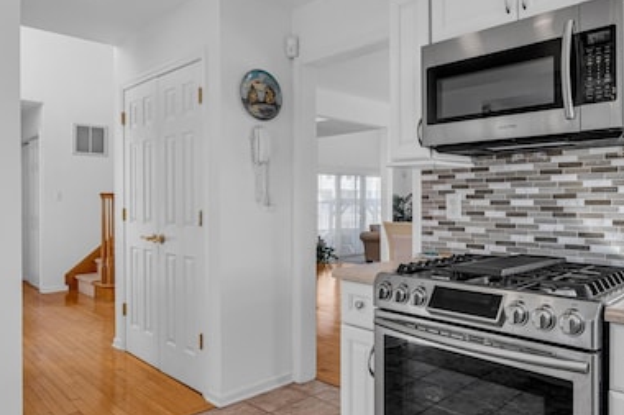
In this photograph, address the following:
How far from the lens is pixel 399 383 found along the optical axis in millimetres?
1794

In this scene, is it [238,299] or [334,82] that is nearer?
[238,299]

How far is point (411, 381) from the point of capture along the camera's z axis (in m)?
1.75

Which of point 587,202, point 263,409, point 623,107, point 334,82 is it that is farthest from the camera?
point 334,82

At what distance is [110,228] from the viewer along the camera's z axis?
689cm

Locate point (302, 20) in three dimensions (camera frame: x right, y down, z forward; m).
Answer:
(-0.05, -1.26, 3.35)

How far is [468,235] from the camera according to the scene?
2.32m

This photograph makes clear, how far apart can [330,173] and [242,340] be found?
766cm

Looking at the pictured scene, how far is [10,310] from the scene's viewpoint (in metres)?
2.39

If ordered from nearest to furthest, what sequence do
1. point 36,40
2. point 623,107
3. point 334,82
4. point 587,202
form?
point 623,107 < point 587,202 < point 334,82 < point 36,40

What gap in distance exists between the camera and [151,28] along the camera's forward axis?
3.75 m

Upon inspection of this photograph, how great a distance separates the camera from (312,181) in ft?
11.3

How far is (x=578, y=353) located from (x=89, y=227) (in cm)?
720

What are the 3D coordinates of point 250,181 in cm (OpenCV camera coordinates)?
(-37, -17, 321)

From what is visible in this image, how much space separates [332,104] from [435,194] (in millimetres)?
3639

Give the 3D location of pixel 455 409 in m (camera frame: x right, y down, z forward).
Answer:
(0.48, 0.66, 1.60)

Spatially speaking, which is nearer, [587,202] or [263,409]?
[587,202]

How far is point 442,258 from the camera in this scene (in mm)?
2186

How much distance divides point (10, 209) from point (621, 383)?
246cm

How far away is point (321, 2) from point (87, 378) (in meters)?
2.98

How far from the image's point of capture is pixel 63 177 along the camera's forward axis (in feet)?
23.7

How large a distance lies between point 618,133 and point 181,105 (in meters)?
2.71

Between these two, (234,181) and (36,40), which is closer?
(234,181)
